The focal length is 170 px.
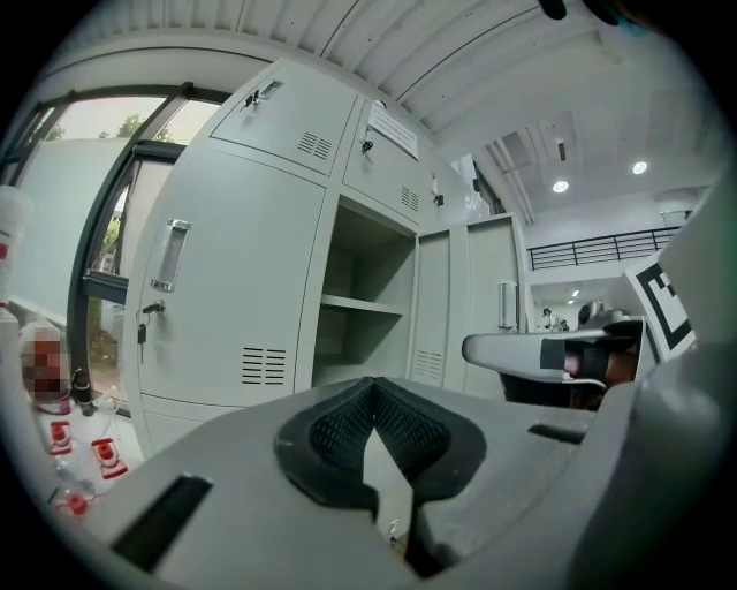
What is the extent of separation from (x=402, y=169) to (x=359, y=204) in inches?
9.16

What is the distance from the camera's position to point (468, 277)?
0.354 meters

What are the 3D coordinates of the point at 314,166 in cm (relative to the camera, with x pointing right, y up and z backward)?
(-11.3, 26.5, -30.3)

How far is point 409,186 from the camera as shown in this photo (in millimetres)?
467

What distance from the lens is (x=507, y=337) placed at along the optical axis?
10.1cm

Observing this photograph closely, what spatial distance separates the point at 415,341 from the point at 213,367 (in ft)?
1.402

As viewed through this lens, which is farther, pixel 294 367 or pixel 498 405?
pixel 294 367

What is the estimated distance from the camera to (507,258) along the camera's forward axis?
12.03 inches

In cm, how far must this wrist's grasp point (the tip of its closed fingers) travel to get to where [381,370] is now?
46.1

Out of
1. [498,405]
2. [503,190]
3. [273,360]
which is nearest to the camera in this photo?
[498,405]

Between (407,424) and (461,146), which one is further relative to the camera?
(461,146)

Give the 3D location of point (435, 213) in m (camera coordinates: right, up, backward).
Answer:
(0.223, 0.274, -0.535)

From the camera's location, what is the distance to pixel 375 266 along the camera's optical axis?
65.3 centimetres

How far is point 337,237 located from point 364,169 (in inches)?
10.25

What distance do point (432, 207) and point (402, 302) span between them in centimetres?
33.4

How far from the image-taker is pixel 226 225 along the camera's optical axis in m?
0.216

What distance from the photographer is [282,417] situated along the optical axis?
6.0 cm

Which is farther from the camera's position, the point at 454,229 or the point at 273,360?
the point at 454,229

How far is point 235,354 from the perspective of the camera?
21.8 cm

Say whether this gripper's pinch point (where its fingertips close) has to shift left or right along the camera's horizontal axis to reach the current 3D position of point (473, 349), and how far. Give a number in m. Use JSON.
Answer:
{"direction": "right", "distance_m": 0.071}

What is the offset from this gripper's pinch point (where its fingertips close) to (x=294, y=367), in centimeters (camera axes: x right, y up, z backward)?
(-13.5, -6.9, -15.8)

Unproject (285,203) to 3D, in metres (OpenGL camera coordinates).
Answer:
(-0.150, 0.163, -0.271)

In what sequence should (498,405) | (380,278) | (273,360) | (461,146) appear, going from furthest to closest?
(461,146) > (380,278) > (273,360) > (498,405)

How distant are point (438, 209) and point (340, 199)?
0.374m

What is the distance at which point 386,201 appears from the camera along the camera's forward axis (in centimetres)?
40.9

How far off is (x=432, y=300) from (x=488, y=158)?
495.4cm

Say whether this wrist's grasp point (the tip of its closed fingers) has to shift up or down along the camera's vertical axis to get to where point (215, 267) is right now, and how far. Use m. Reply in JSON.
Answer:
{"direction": "up", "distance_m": 0.093}
